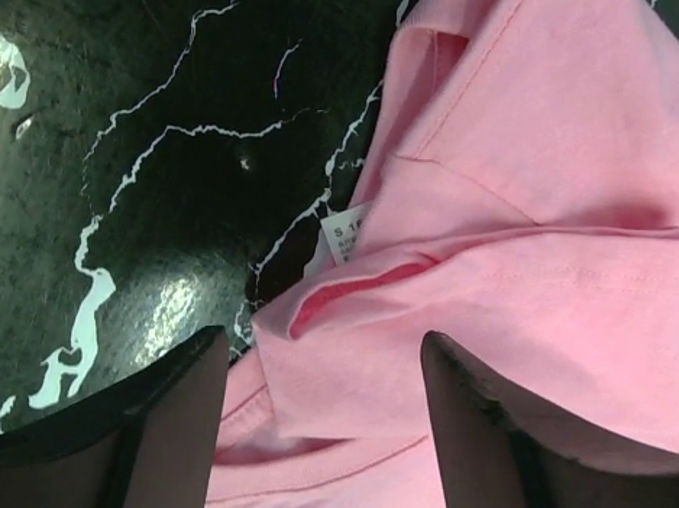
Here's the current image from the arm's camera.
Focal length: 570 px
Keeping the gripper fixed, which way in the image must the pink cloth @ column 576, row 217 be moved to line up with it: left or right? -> left
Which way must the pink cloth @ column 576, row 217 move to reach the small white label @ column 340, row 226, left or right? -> left
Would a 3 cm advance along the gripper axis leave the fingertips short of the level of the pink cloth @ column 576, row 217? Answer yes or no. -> yes
